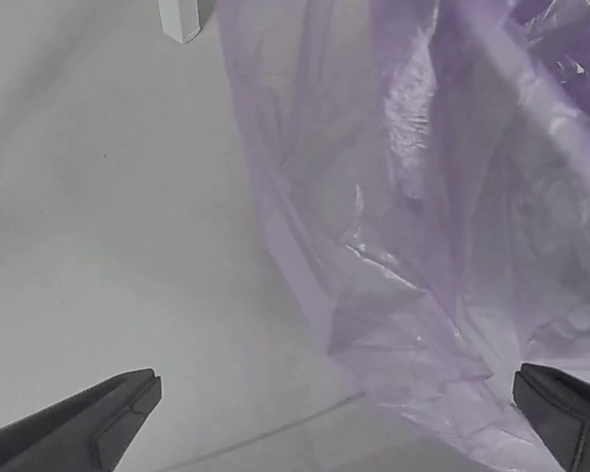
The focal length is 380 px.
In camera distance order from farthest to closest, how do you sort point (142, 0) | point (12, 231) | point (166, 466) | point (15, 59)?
point (142, 0) > point (15, 59) > point (12, 231) > point (166, 466)

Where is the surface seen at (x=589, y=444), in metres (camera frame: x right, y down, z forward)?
(0.056, 0.042, 0.058)

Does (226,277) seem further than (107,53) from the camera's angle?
No

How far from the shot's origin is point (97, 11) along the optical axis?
1.068 ft

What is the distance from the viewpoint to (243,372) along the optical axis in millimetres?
255

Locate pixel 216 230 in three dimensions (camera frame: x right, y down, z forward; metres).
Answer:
(-0.059, -0.003, 0.286)

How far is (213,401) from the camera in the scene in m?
0.25

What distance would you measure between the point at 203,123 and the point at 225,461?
0.832 ft

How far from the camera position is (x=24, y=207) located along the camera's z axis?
0.878 ft

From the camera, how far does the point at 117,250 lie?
27.0 cm

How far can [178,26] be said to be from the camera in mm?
304

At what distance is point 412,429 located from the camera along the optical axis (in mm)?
254

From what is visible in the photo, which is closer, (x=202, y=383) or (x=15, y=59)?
(x=202, y=383)

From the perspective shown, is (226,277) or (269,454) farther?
(226,277)

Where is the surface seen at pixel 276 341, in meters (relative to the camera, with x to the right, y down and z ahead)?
(-0.013, 0.073, 0.265)

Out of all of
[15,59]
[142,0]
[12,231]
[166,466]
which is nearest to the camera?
[166,466]

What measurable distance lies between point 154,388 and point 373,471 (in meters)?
0.21

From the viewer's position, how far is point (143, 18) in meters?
0.33

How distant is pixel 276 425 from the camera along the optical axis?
0.25 m

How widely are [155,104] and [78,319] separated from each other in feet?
0.60

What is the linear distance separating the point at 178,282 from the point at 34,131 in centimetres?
18.4

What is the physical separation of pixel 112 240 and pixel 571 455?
0.939 feet

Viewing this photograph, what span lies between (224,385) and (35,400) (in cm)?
13.3
